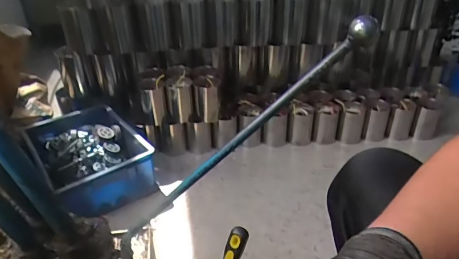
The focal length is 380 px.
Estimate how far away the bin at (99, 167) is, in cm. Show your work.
Endpoints: (53, 192), (154, 148)
True size ≈ 35.2 cm
Size in the image = √((154 - 53)² + (192 - 148)²) = 110 px
Distance = focal length · true size / size in the image = 380 · 35.2 / 110 = 121.6 cm
